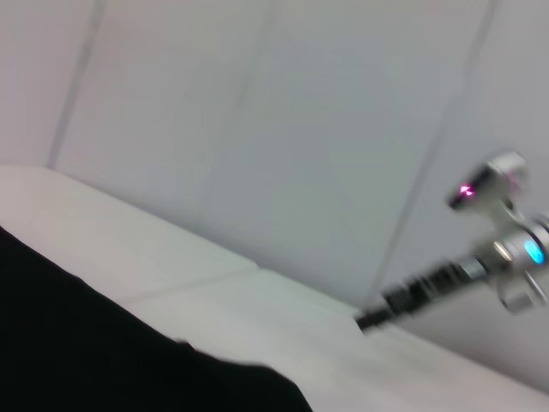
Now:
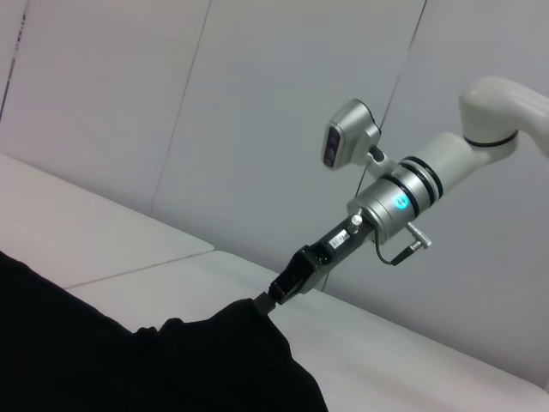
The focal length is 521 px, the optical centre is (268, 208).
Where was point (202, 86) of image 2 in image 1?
[251, 107]
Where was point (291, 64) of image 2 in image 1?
[339, 87]
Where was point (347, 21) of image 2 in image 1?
[397, 44]
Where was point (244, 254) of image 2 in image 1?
[288, 274]
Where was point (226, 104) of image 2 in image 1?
[274, 125]
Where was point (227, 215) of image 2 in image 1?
[272, 234]
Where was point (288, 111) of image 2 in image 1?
[335, 132]
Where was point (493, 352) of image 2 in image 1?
[546, 383]
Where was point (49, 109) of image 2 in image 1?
[103, 128]
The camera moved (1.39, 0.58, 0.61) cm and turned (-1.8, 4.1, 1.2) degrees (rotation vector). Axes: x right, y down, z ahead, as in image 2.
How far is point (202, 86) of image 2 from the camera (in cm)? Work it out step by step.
Match in image 1: (251, 107)
Lens distortion: small
Corrected for the turn = (251, 107) rotated by (1.8, -4.1, -1.2) degrees = (211, 90)
Shift in x = 211 − 202 = 9 px, too small to triangulate
Depth by eye ≈ 93.5 cm
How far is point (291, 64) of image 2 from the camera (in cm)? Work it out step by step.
Match in image 1: (339, 87)
Lens distortion: small
Corrected for the turn = (339, 87) rotated by (1.8, -4.1, -1.2) degrees = (299, 69)
Shift in x = 299 − 291 = 8 px, too small to triangulate
Depth by eye ≈ 89.1 cm
